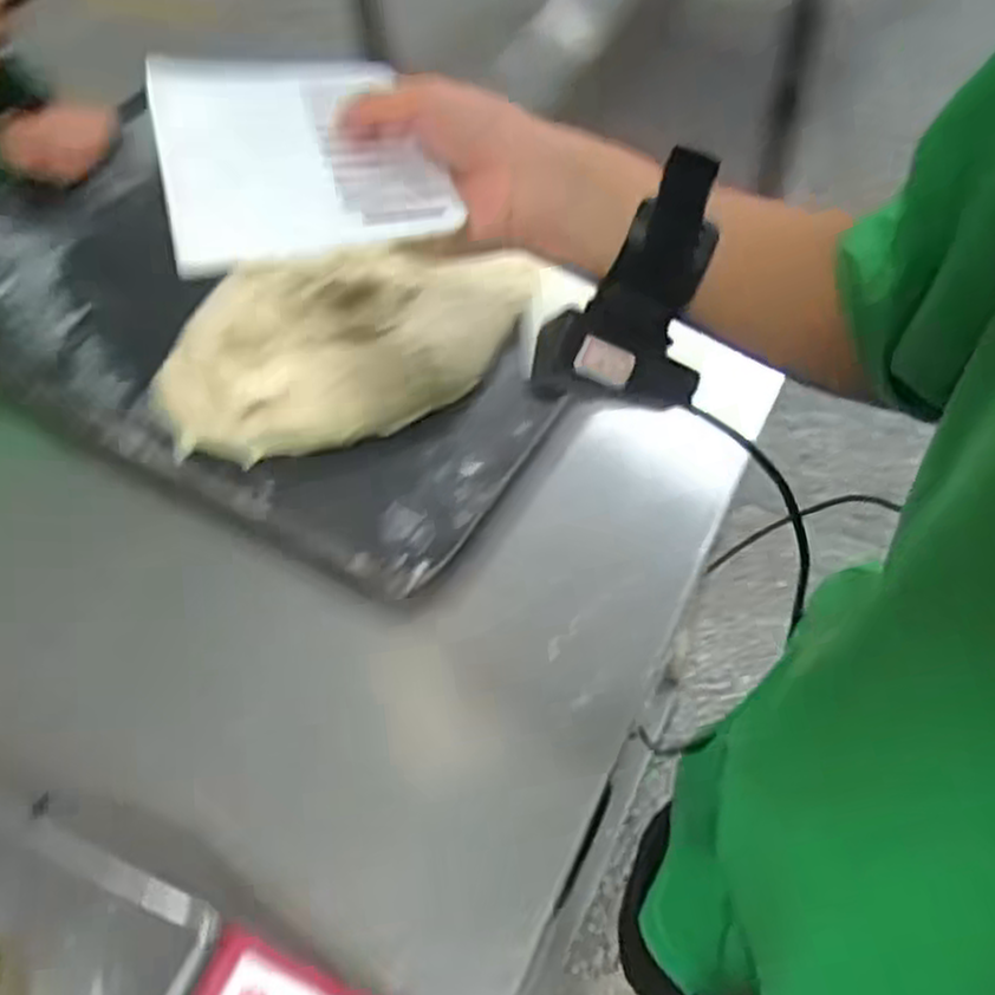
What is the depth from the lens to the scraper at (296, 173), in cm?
41.2
